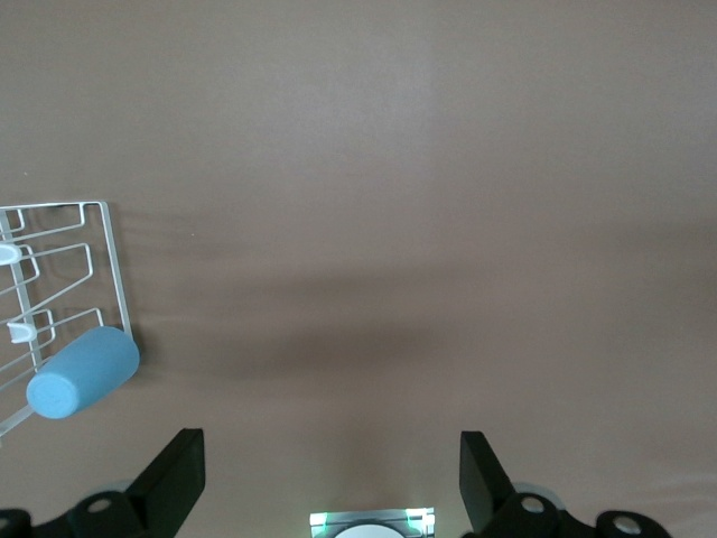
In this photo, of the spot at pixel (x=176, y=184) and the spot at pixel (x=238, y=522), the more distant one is the spot at pixel (x=238, y=522).
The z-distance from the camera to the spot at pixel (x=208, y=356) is 61 cm.
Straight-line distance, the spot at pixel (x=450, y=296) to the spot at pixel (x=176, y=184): 39 cm.
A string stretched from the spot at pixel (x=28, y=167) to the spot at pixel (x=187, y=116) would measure 21 cm.
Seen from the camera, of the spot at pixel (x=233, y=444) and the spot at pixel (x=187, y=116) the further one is the spot at pixel (x=233, y=444).
